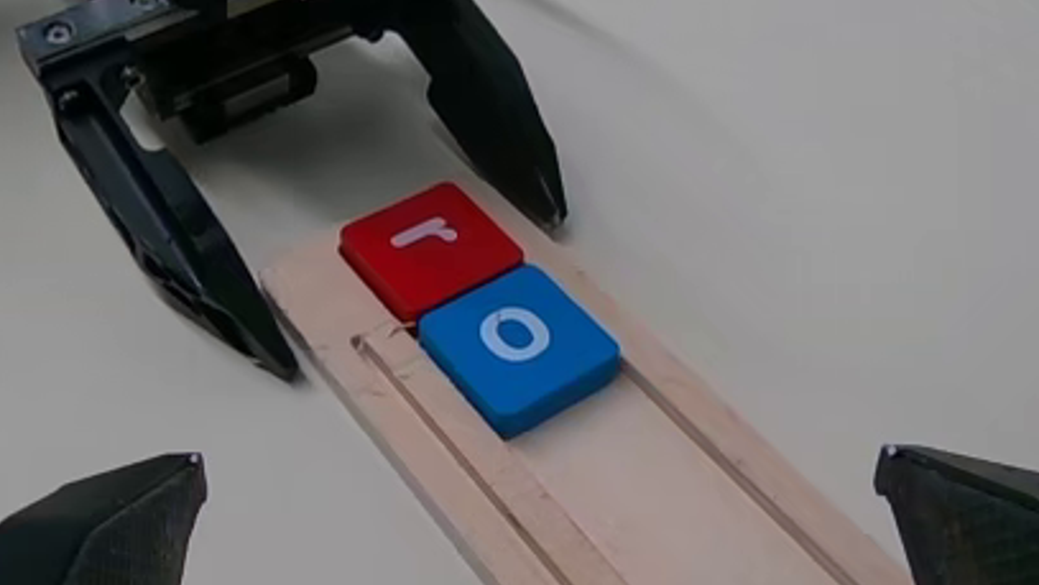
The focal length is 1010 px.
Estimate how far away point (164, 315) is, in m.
0.23
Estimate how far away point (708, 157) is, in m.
0.26
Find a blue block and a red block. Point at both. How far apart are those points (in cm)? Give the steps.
Blue block: pixel (522, 351), depth ~ 21.0 cm
Red block: pixel (432, 249), depth ~ 22.8 cm
Offset in the image plane ~ 3.0 cm
Depth offset = 22.8 - 21.0 = 1.8 cm
Distance = sqrt(offset in the image plane**2 + depth offset**2) = sqrt(3.0**2 + 1.8**2) = 3.5 cm
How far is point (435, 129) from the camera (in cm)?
26.8
